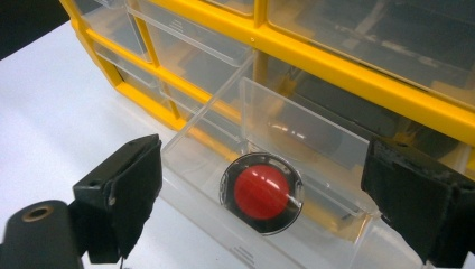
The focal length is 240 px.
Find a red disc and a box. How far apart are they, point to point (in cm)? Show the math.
Red disc: at (261, 186), depth ≈ 17.4 cm
Box: at (193, 59), depth ≈ 20.2 cm
Difference across the image ≈ 11.3 cm
Depth difference = 20.2 − 17.4 = 2.8 cm
Straight-line distance = √(difference across the image² + depth difference²) = √(11.3² + 2.8²) = 11.6 cm
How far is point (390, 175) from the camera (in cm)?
7.8
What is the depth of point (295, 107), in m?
0.136
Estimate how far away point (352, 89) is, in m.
0.123
